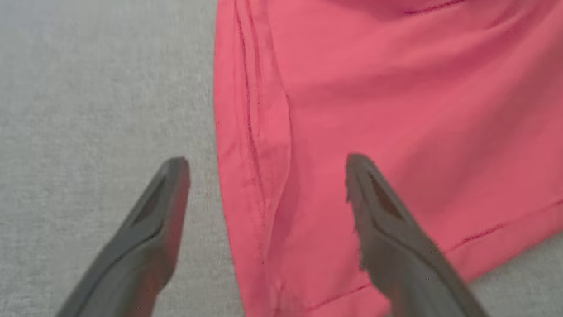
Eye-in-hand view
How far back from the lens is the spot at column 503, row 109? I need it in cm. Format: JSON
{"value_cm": 23.6}
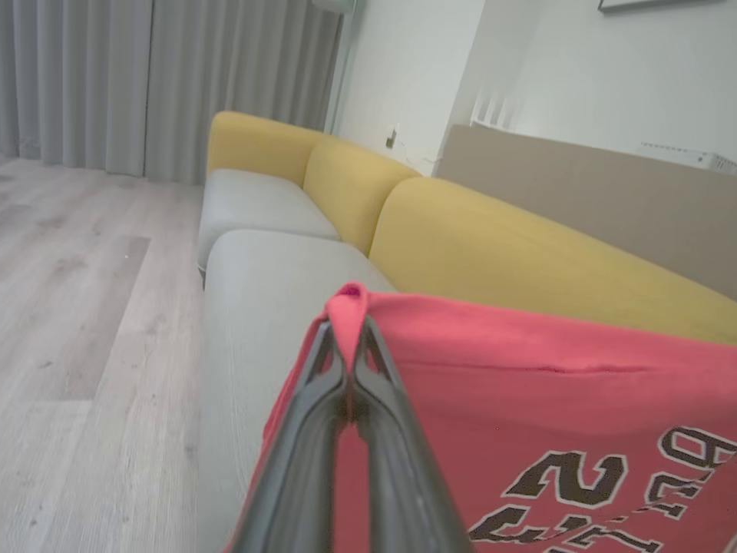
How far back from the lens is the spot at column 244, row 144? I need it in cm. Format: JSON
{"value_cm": 243.3}
